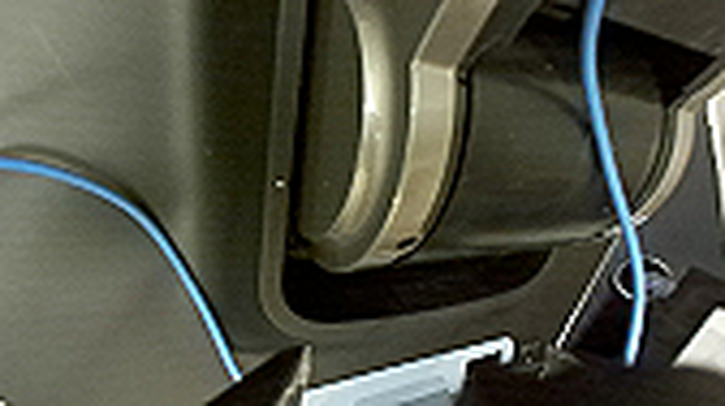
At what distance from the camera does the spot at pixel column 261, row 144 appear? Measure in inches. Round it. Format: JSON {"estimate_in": 6}
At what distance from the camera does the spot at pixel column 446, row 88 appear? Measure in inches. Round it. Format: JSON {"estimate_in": 4}
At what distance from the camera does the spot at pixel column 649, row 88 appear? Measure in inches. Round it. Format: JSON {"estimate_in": 6}
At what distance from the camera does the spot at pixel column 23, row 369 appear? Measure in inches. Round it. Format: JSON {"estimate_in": 6}
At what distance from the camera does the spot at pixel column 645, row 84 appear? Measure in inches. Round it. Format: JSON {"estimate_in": 6}
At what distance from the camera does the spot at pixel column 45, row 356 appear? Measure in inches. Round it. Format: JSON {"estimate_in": 6}
